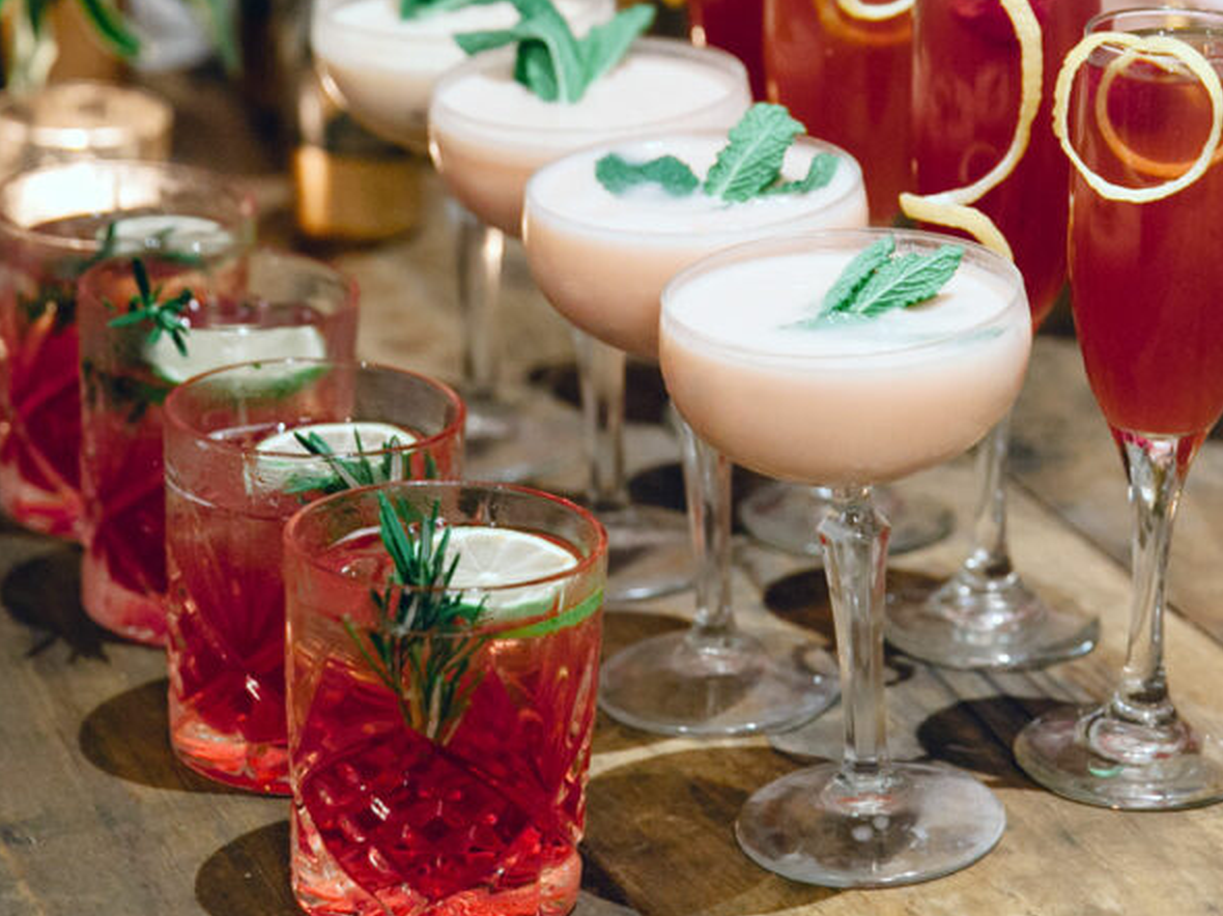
### So how far away from us is the cocktail glass at (1161, 357) in this picture?
about 41.9 in

